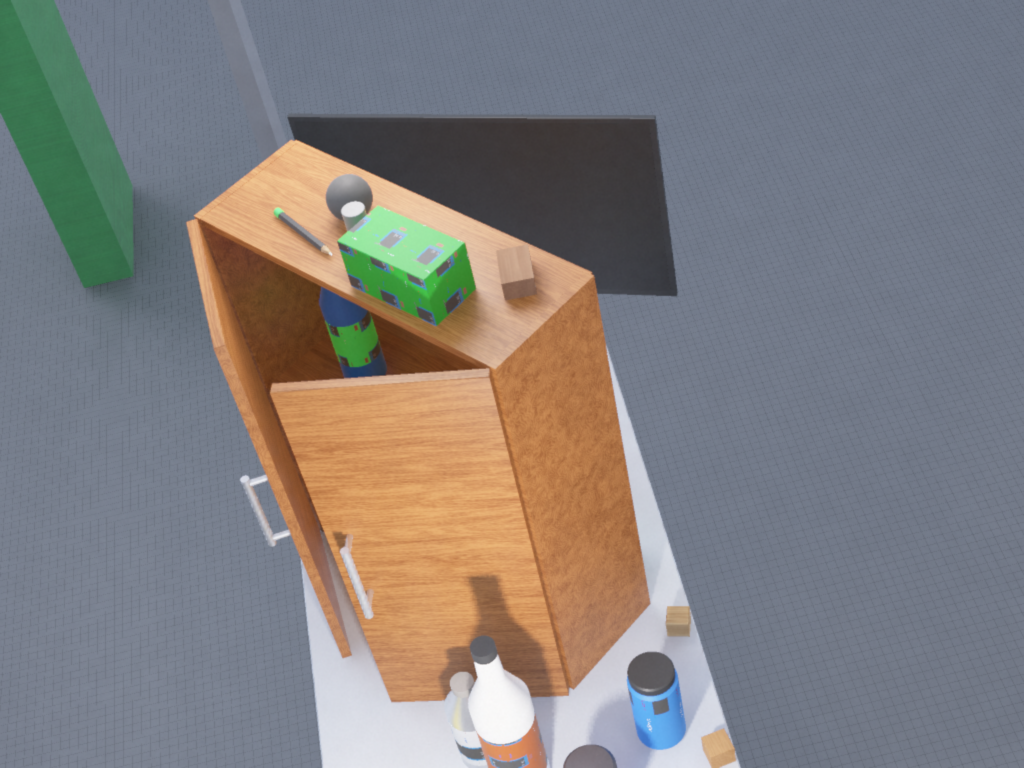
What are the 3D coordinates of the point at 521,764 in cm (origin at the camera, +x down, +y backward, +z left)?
(47.1, -201.7, -1.2)

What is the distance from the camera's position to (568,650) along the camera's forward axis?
84.10 inches

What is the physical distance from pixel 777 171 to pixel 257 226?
92.14 inches

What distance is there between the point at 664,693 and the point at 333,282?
65.2 cm

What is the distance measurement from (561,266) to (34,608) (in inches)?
81.15

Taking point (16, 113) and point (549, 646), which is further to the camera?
point (16, 113)

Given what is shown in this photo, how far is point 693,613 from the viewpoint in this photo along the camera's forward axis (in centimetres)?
320.6

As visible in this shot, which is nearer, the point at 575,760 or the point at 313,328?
the point at 575,760

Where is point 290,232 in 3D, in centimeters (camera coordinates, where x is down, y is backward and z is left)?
(-18.3, -197.2, 26.8)

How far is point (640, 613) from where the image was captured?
2257mm

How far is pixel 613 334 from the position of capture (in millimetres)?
3783

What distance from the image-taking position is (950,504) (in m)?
3.29

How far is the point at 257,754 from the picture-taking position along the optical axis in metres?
3.15

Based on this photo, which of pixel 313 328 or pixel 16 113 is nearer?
pixel 313 328

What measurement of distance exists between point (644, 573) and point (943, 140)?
87.82 inches

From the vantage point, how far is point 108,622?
343.4 cm

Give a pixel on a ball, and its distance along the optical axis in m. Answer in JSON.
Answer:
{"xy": [348, 193], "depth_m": 1.926}

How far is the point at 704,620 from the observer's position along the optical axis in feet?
10.47
